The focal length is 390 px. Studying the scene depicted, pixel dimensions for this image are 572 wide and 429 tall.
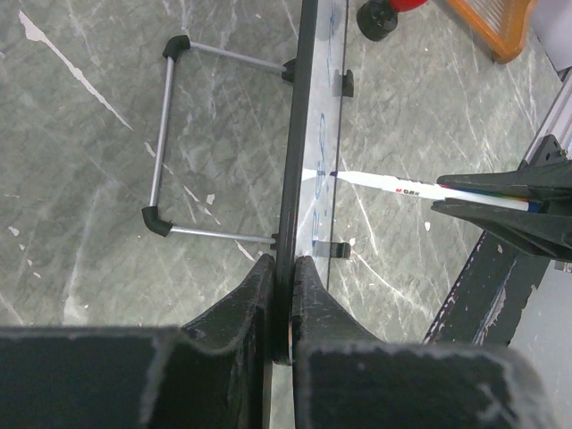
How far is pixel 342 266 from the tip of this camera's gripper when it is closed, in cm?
21.7

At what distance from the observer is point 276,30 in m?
0.353

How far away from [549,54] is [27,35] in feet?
2.376

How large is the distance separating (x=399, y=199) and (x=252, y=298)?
330 mm

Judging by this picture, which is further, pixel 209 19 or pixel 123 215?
pixel 209 19

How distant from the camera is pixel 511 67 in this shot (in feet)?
1.776

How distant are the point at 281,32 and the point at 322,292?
1.031 feet

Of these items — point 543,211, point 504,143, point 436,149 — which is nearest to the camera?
point 543,211

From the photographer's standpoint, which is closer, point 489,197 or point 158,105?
point 489,197

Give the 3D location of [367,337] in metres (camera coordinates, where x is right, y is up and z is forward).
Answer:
(0.016, -0.024, 0.076)

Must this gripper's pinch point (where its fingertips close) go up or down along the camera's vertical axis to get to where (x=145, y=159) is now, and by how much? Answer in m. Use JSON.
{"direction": "up", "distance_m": 0.058}

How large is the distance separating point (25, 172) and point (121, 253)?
0.077 metres

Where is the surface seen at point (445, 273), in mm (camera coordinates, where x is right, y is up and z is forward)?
(178, -66, 421)

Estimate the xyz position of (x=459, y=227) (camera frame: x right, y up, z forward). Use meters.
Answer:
(0.204, -0.015, 0.443)

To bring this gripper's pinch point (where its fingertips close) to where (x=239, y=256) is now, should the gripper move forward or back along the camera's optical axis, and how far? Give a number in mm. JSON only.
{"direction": "forward", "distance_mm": 160}

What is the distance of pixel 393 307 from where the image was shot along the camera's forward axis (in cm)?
38.0

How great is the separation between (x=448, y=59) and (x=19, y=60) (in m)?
0.443

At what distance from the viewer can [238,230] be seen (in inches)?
12.31

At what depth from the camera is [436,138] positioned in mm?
442

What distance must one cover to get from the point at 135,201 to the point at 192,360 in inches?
10.21

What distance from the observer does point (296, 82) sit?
130 millimetres

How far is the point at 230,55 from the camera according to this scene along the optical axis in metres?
0.325

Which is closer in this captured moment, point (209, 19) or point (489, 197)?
point (489, 197)

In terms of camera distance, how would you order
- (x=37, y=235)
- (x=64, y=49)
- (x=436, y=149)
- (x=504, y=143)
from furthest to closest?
(x=504, y=143) → (x=436, y=149) → (x=64, y=49) → (x=37, y=235)

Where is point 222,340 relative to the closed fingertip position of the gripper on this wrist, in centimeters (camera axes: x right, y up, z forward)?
(-1.3, -0.6, -7.5)

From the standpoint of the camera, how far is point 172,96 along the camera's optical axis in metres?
0.301

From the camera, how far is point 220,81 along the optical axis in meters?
0.321
